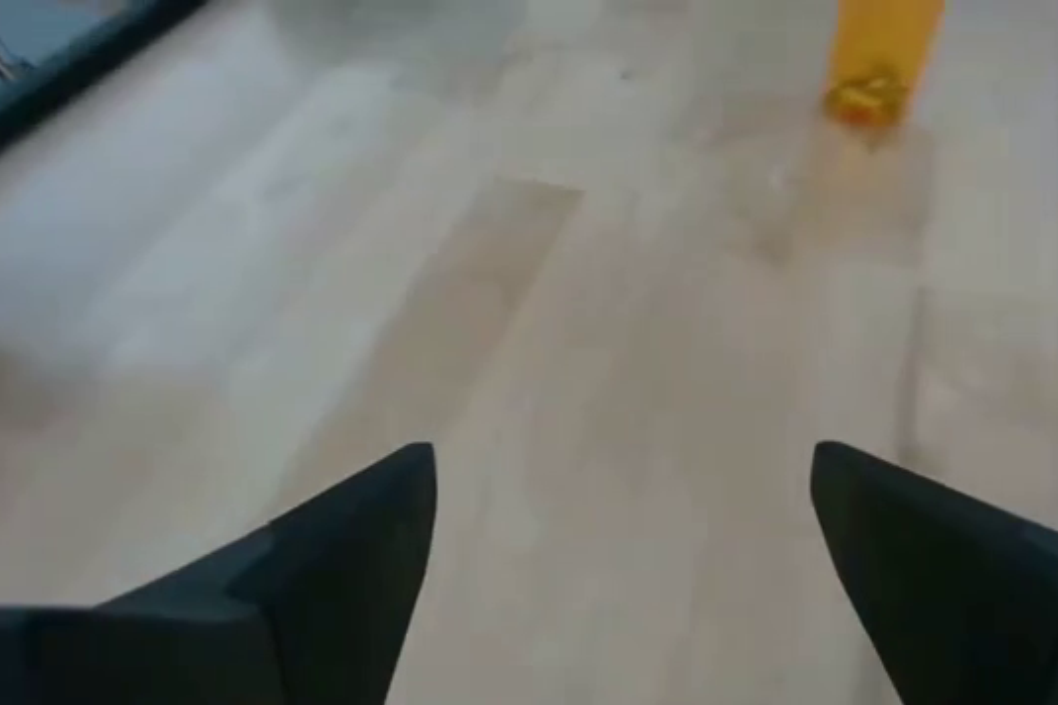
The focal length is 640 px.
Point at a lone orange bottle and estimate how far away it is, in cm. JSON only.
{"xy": [882, 58], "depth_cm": 26.7}
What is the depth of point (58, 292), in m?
0.292
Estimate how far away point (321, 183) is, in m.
0.316
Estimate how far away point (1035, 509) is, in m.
0.181
